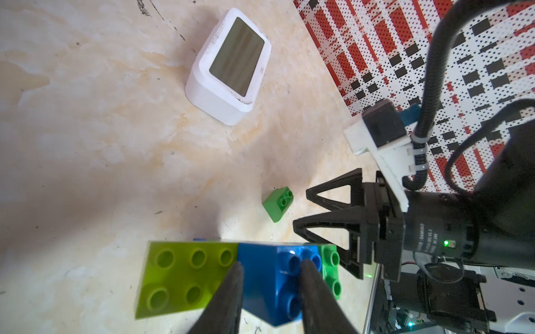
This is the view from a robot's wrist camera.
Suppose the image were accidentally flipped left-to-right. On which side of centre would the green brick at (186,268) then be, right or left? Right.
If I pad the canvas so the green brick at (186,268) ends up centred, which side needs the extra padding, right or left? Left.
